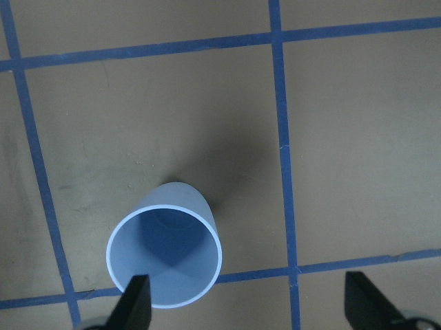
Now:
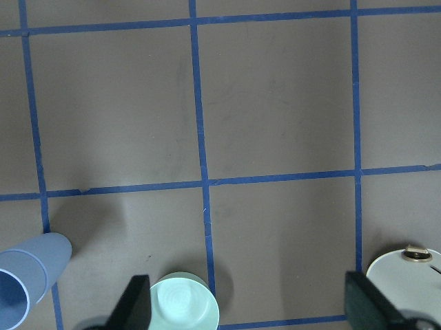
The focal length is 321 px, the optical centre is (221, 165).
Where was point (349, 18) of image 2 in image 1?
[269, 46]
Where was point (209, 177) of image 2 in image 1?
[76, 289]
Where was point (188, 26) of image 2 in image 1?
[10, 72]
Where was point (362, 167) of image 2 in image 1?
[299, 263]
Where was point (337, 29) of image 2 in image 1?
[251, 65]
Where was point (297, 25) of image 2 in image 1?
[186, 62]
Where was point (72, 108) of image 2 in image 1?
out of view
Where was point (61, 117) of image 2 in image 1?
out of view
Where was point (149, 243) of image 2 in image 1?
out of view
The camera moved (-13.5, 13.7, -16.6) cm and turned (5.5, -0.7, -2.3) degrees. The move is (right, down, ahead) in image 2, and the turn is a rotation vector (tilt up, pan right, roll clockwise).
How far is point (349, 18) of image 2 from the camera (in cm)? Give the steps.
Same point in image 1: (269, 46)
Lens distortion: small
Without the rotation = (269, 46) rotated by (-5.5, 0.7, 2.3) degrees = (276, 82)
Shift in x = 276 − 349 = -73 px
Pixels from centre = 276 − 221 = 55 px
Depth = (focal length × move right − pixels from centre × move ahead) ÷ shift = (321 × (-13.5) − 55 × (-16.6)) ÷ (-73) = (-4333.5 − (-913)) ÷ (-73) = -3420.5 ÷ (-73) = 46.9 cm
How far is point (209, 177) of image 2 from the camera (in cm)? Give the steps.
Same point in image 1: (76, 289)
Lens distortion: small
Without the rotation = (76, 289) rotated by (-5.5, 0.7, 2.3) degrees = (69, 319)
Shift in y = 319 − 177 = 142 px
Pixels from centre = 319 − 165 = 154 px
Depth = (focal length × move down − pixels from centre × move ahead) ÷ shift = (321 × 13.7 − 154 × (-16.6)) ÷ 142 = (4397.7 − (-2556.4)) ÷ 142 = 6954.1 ÷ 142 = 49.0 cm
